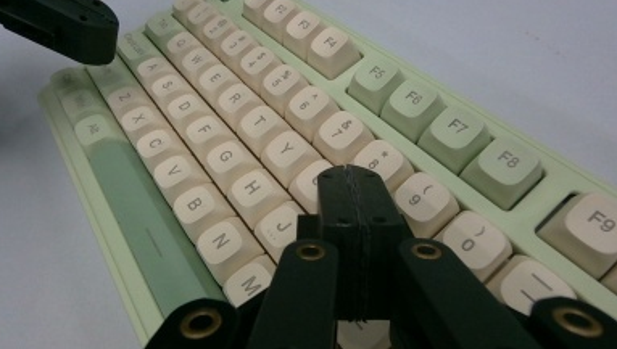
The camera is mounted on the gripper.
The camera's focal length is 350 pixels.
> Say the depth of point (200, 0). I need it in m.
0.193 metres from the camera.
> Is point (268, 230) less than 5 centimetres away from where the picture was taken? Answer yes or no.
No.
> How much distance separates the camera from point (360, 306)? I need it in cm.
Its depth is about 7.7 centimetres.
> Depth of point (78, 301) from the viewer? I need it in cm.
Its depth is about 14.3 centimetres.
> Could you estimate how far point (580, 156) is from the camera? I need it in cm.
Depth: 14.4 centimetres.
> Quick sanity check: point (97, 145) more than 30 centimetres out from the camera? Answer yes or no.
No.
